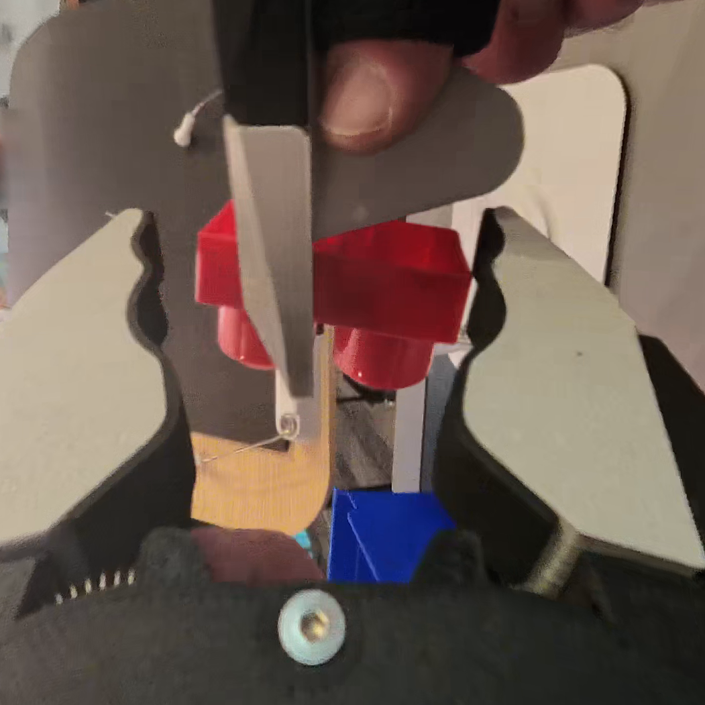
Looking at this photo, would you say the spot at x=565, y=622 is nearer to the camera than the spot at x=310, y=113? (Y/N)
Y
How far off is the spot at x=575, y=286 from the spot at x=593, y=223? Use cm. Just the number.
23.9
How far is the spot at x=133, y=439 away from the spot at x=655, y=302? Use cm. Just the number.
28.3
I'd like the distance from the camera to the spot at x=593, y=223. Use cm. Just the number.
30.9
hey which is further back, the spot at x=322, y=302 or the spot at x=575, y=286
spot at x=322, y=302
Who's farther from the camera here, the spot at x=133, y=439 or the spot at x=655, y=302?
spot at x=655, y=302
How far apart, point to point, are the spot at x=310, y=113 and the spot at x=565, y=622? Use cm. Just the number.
8.1
